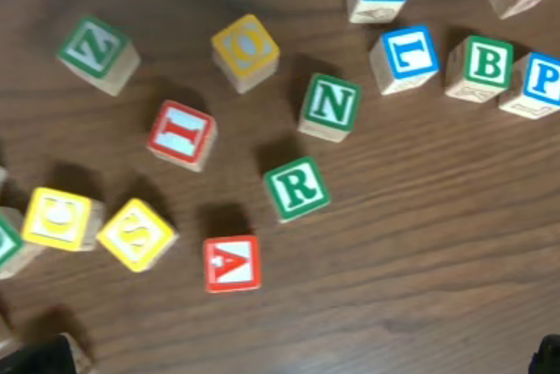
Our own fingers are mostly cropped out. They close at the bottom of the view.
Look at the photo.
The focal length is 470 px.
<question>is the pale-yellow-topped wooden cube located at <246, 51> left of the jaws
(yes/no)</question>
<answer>yes</answer>
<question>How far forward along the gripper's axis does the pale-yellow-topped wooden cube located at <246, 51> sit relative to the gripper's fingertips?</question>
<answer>20.9 centimetres in the pointing direction.</answer>
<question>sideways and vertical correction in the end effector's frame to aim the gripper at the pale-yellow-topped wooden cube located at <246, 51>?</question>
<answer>Shift 3.0 centimetres to the left and 2.8 centimetres up.</answer>
